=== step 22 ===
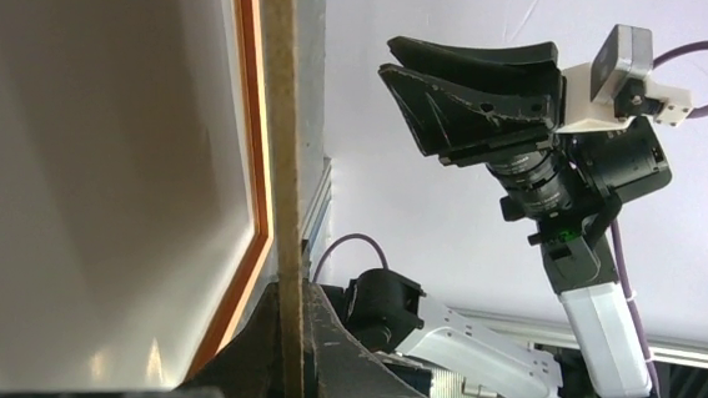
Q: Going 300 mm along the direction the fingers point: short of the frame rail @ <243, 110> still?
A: Nope.
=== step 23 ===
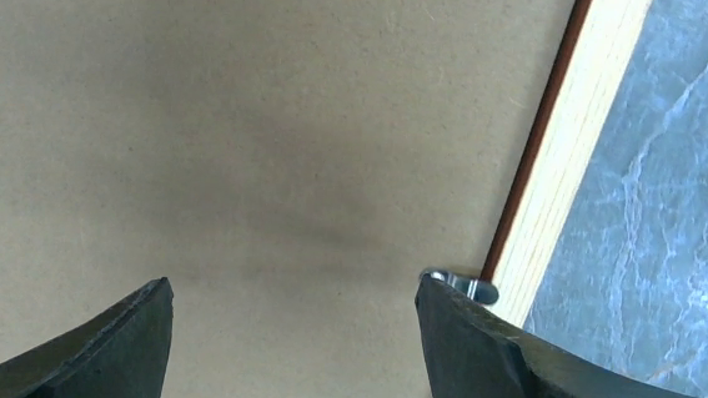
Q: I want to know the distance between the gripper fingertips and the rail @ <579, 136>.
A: ~86 mm.
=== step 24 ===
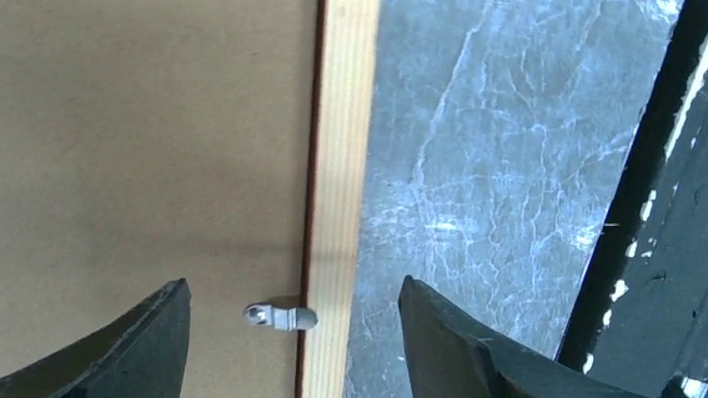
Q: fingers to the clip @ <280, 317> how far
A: ~26 mm.
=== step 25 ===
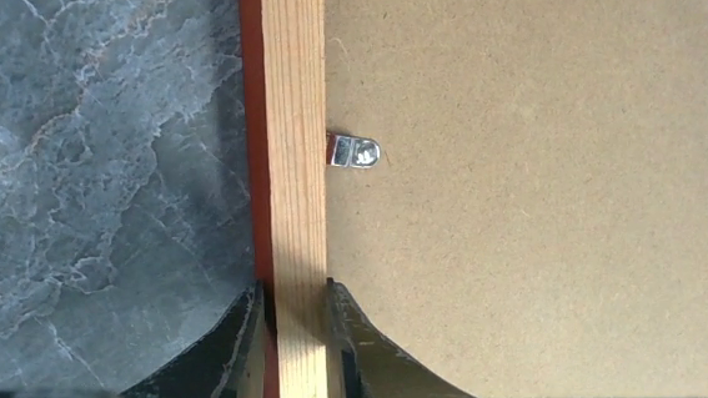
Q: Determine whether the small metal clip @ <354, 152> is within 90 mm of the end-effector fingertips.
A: Yep.
